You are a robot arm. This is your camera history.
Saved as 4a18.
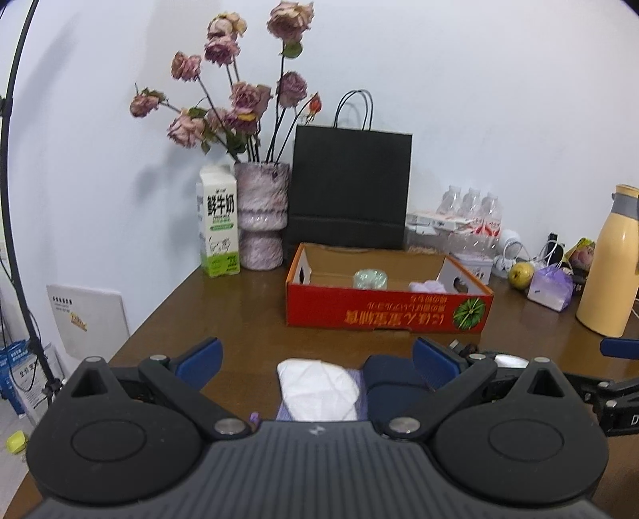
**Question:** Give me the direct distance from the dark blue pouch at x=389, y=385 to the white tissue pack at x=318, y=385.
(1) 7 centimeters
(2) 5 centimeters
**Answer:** 1

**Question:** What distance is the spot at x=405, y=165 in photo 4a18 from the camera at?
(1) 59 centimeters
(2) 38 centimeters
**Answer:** 1

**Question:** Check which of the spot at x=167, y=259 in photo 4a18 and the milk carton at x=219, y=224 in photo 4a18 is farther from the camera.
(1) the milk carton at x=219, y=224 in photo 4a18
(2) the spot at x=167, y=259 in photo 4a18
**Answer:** 2

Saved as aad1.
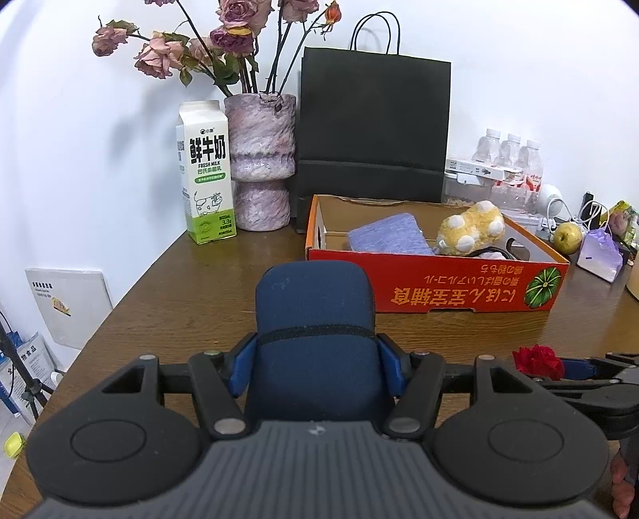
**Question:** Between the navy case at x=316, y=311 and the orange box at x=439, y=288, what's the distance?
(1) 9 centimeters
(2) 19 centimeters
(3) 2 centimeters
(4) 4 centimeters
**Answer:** 2

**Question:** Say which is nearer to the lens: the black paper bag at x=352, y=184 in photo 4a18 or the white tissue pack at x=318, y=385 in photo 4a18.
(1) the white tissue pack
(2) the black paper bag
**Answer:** 1

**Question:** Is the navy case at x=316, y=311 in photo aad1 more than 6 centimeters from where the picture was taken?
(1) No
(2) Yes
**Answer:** 2

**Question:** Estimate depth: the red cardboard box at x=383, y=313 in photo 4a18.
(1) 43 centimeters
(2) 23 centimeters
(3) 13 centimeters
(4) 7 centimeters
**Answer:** 1

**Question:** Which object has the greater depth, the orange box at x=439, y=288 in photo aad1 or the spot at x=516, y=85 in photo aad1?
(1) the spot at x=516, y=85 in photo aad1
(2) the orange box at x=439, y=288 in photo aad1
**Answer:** 1

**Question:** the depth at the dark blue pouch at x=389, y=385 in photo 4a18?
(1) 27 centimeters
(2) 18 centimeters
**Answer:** 1

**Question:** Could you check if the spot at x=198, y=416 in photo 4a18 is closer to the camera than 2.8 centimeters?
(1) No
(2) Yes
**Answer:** 1

